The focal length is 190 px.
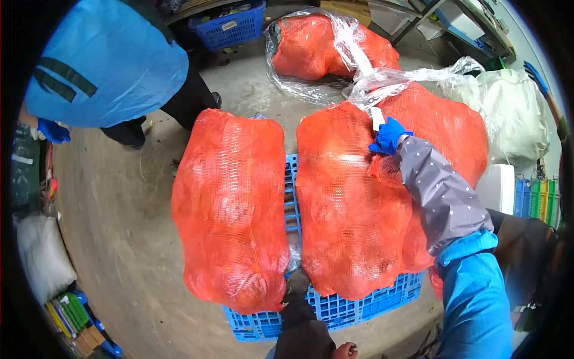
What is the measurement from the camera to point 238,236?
49.1 centimetres

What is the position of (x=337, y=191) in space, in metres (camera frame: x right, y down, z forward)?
(0.139, 0.027, 0.559)

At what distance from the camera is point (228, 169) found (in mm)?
499

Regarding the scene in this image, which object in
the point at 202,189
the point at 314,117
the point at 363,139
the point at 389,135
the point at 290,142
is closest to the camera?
the point at 389,135

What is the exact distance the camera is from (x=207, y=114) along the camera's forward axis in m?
0.597

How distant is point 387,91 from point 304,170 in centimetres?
38.7

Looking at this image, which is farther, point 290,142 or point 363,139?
point 290,142

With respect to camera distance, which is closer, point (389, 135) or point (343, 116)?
point (389, 135)

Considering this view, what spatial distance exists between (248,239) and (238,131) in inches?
12.67

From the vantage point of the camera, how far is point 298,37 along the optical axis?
2.027 ft

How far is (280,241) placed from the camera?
2.007ft

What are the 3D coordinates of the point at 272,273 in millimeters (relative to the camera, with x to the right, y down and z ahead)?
(-69, 310, 576)

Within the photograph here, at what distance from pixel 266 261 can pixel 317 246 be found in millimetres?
183

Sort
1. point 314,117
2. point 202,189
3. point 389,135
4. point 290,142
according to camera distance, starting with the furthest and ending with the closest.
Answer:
point 290,142, point 314,117, point 202,189, point 389,135

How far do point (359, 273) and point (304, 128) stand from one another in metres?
0.546

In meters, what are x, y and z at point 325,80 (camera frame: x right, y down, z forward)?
(0.177, -0.546, 0.870)

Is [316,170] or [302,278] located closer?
[316,170]

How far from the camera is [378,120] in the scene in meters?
0.495

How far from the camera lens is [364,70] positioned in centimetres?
64.2

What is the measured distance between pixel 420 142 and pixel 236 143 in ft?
1.555

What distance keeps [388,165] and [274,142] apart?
0.391m

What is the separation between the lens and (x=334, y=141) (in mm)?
563

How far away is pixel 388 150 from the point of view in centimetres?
39.6
